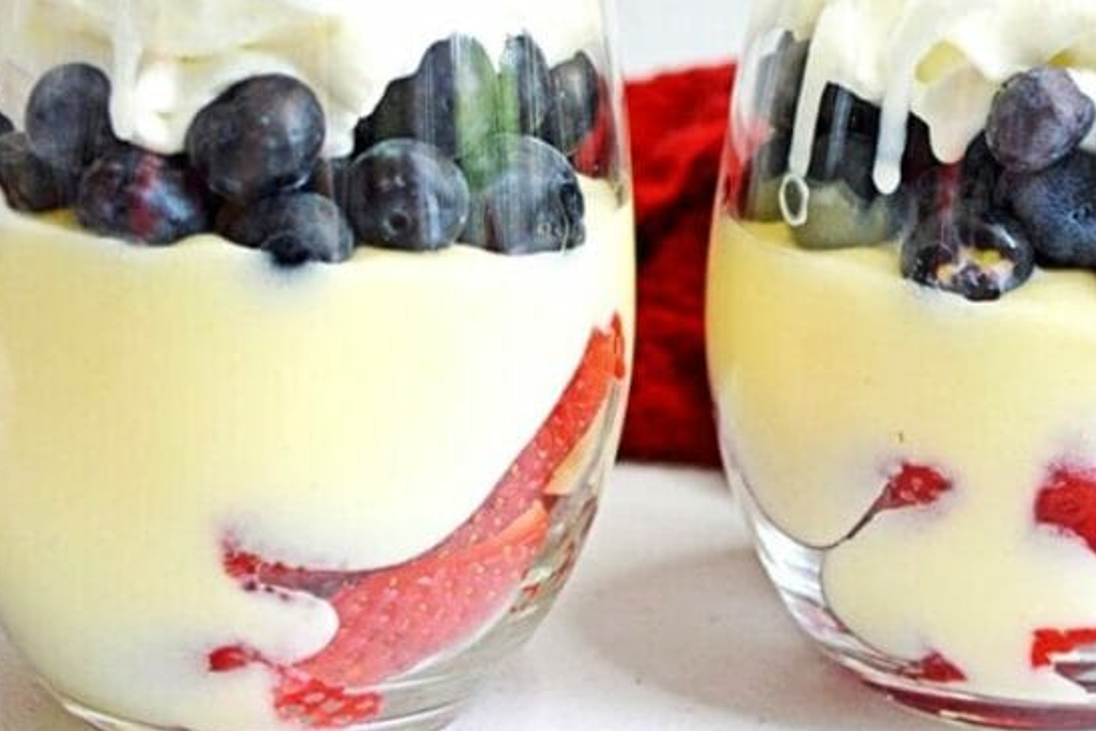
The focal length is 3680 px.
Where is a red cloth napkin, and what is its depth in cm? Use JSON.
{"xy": [675, 260], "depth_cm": 63.2}
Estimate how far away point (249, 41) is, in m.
0.440
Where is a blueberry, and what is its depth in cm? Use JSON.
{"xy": [257, 137], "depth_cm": 43.6}
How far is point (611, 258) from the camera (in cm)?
47.8
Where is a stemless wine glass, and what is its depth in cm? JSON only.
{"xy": [1014, 282], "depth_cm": 46.6}
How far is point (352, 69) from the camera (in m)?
0.440
